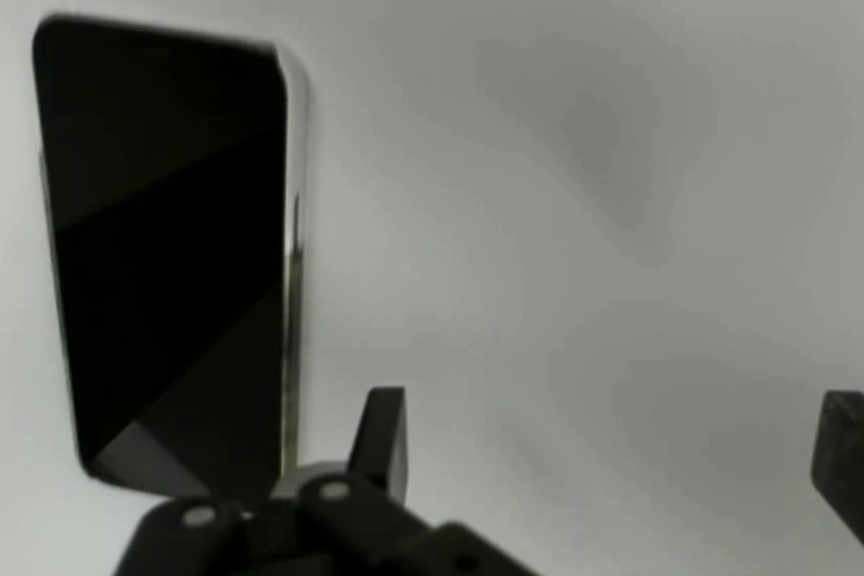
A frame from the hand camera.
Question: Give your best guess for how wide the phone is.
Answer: ~0.078 m

